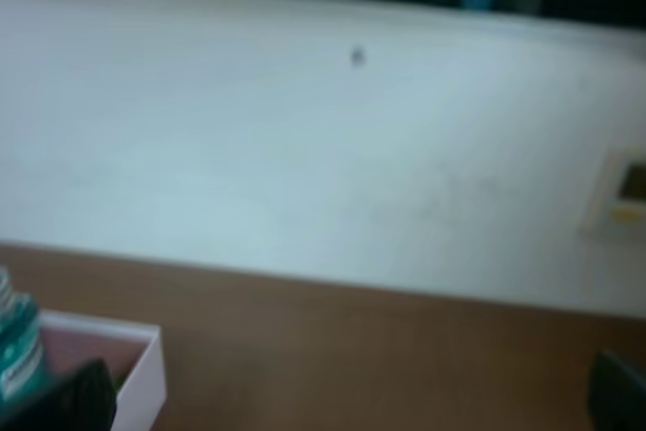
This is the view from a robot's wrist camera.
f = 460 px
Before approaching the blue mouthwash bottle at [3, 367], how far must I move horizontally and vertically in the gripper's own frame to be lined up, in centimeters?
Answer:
The sideways and vertical offset from the gripper's axis to the blue mouthwash bottle at [3, 367] is 27.4 centimeters to the left and 19.8 centimeters down.
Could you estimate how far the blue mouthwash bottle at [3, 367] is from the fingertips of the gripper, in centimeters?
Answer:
The blue mouthwash bottle at [3, 367] is 40.1 centimeters away.
